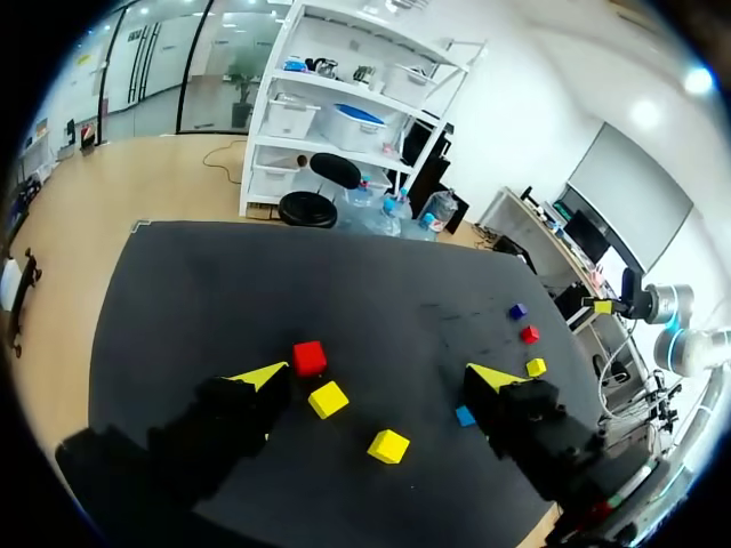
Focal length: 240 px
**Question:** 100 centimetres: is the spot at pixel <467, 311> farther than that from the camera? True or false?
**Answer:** False.

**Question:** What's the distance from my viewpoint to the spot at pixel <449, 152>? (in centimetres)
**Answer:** 202 centimetres.

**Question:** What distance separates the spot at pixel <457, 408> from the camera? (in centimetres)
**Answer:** 30 centimetres.

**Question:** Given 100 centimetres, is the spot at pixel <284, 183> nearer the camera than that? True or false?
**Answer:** False.

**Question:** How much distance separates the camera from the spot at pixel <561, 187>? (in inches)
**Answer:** 96 inches.

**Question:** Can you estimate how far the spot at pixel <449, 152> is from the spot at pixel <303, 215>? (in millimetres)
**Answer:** 1664 millimetres.

